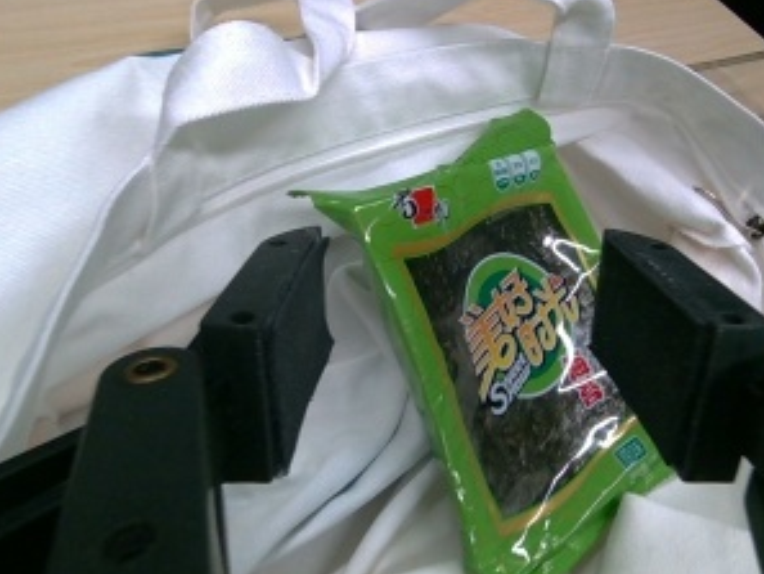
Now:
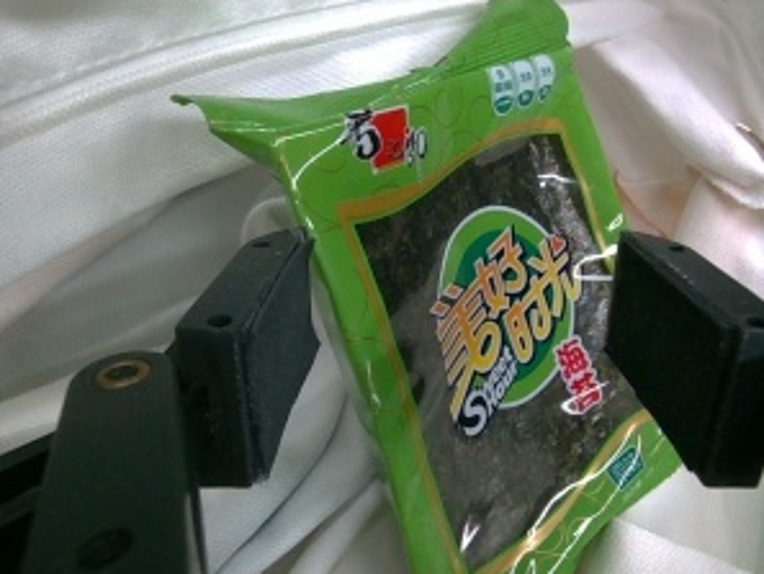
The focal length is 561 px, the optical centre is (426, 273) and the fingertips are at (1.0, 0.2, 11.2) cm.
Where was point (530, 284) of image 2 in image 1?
[536, 309]
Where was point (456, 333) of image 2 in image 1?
[480, 339]
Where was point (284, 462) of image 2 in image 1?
[359, 445]
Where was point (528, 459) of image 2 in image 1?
[545, 438]
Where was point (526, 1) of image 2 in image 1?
[517, 117]
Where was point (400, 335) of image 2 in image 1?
[438, 334]
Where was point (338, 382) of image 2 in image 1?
[400, 383]
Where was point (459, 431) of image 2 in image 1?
[487, 409]
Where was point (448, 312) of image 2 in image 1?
[473, 323]
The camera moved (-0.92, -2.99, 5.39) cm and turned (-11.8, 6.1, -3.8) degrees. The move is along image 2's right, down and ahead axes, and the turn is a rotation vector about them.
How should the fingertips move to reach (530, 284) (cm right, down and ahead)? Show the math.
In image 1: (536, 309)
Lens distortion: small
With the camera's turn undone = (536, 309) rotated by (11.8, -6.1, 3.8) degrees = (477, 198)
Disparity in y = 198 − 284 = -86 px
Pixels from centre = 198 − 273 = -75 px
Depth = (focal length × move down − pixels from centre × move ahead) / disparity = (561 × (-2.99) − (-75) × 5.39) / (-86) = (-1677.39 − (-404.25)) / (-86) = -1273.14 / (-86) = 14.8 cm
Right of the camera = (x − centre x) × depth / focal length = (530 − 426) × 14.8 / 561 = 2.7 cm
Down from the camera = (y − centre y) × depth / focal length = (284 − 273) × 14.8 / 561 = 0.3 cm
From the fingertips = (right, down, depth) − fingertips = (2.7, 0.3, 14.8) − (1.0, 0.2, 11.2) = (1.7, 0.1, 3.6) cm
Between the fingers? no
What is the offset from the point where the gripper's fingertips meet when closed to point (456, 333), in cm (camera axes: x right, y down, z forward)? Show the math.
In image 1: (480, 339)
Lens distortion: small
With the camera's turn undone = (480, 339) rotated by (11.8, -6.1, 3.8) degrees = (419, 224)
Disparity in y = 224 − 333 = -109 px
Pixels from centre = 224 − 273 = -49 px
Depth = (focal length × move down − pixels from centre × move ahead) / disparity = (561 × (-2.99) − (-49) × 5.39) / (-109) = (-1677.39 − (-264.11)) / (-109) = -1413.28 / (-109) = 13.0 cm
Right of the camera = (x − centre x) × depth / focal length = (456 − 426) × 13.0 / 561 = 0.7 cm
Down from the camera = (y − centre y) × depth / focal length = (333 − 273) × 13.0 / 561 = 1.4 cm
From the fingertips = (right, down, depth) − fingertips = (0.7, 1.4, 13.0) − (1.0, 0.2, 11.2) = (-0.3, 1.2, 1.8) cm
Between the fingers? maybe
